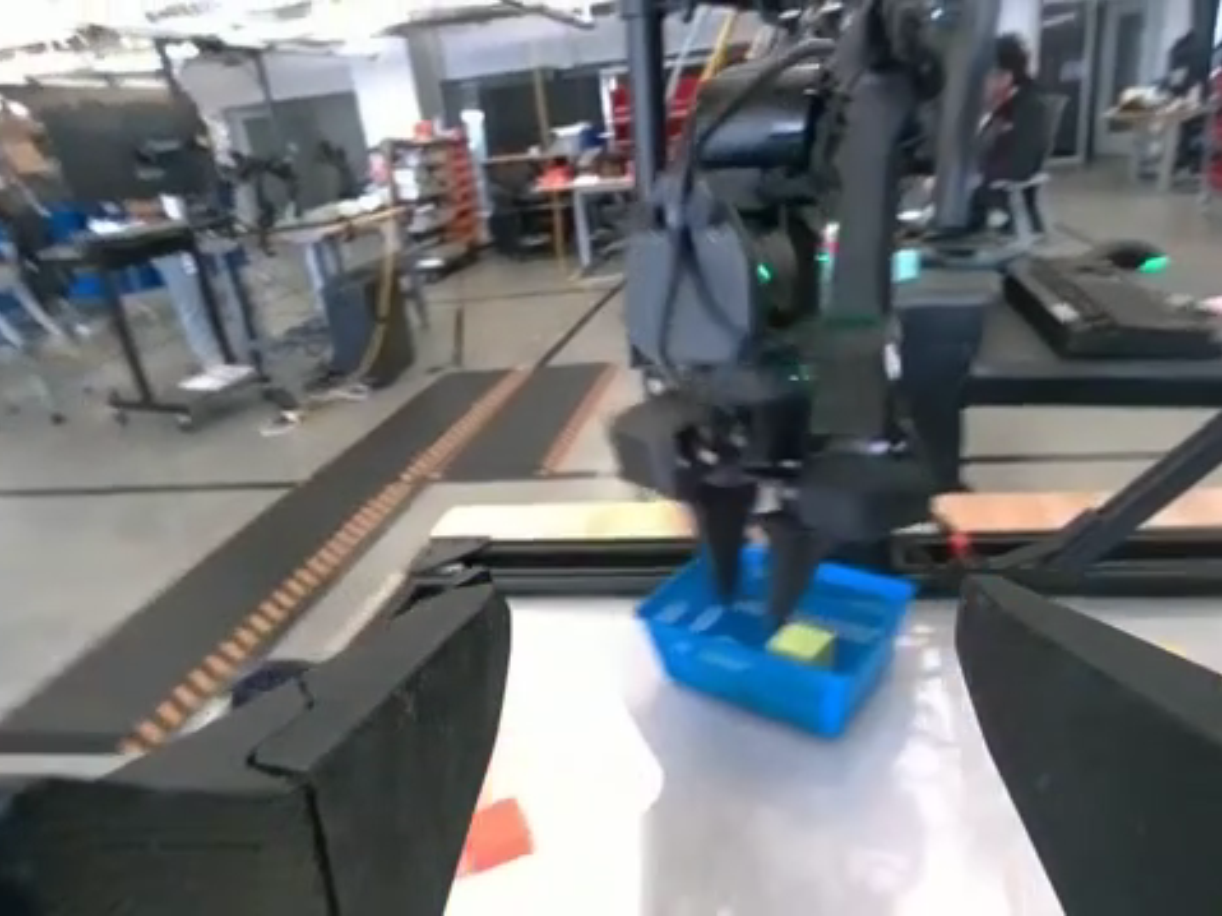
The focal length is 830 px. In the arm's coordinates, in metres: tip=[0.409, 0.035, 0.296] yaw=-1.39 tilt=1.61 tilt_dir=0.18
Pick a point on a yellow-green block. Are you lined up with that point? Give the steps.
Yellow-green block: at (812, 646)
Going straight down, the gripper lands: below the image
Error right in the image ≈ 0.062 m
Error up in the image ≈ 0.370 m
Image right, in the arm's axes = (cos(yaw), sin(yaw)) = (cos(-1.39), sin(-1.39)) = (0.180, -0.984)
Image up, in the arm's axes = (-sin(yaw), cos(yaw)) = (0.984, 0.180)
Move = error right · image right + error up · image up = 0.062 · (0.180, -0.984) + 0.370 · (0.984, 0.180) = (0.375, 0.006) m
Goal = tip + move = (0.409, 0.035) + (0.375, 0.006) = (0.784, 0.041) m
Length of the move = √(0.375² + 0.006²) = 0.375 m
Lined up (within 0.02 m)? 0.375 ≥ 0.02, so no
